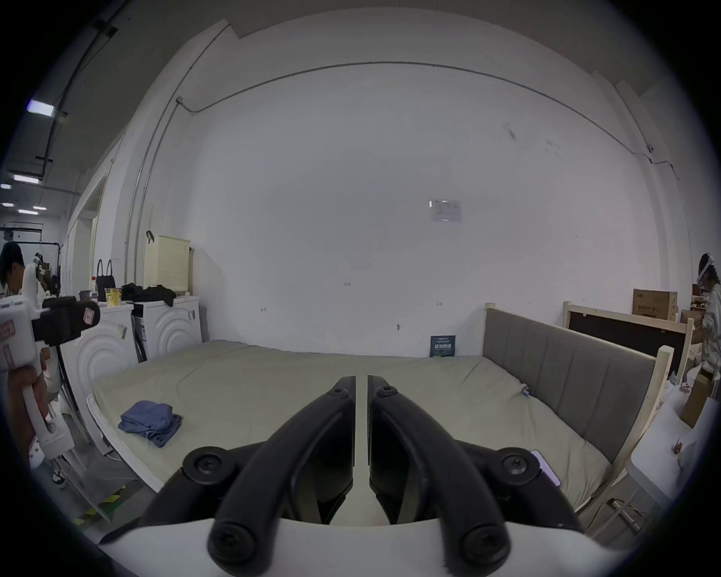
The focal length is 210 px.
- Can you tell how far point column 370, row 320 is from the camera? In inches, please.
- 54.7 in
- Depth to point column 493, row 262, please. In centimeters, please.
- 128.9 cm
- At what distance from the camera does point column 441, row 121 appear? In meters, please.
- 1.289 m
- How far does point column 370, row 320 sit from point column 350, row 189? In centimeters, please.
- 90.9 cm
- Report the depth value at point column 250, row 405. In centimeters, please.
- 66.4 cm
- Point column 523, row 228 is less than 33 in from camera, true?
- no
